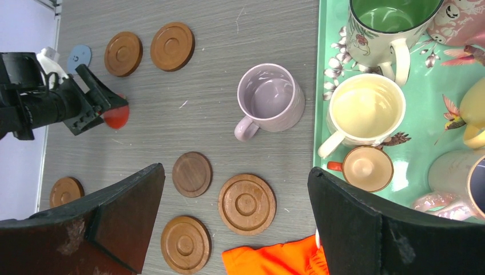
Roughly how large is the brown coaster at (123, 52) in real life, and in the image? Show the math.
Actual size ≈ 11.4 cm
Edges: (123, 31), (123, 77)
Apparent size = 77 − 31 = 46 px
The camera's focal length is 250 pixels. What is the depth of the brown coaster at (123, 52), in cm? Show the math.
Depth = focal length × actual size / apparent size = 250 × 11.4 / 46 = 62.0 cm
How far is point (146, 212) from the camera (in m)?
0.12
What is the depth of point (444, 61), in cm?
36.7
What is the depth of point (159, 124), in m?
0.54
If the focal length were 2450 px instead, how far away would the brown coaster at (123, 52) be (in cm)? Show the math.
Depth = focal length × actual size / apparent size = 2450 × 11.4 / 46 = 607.2 cm
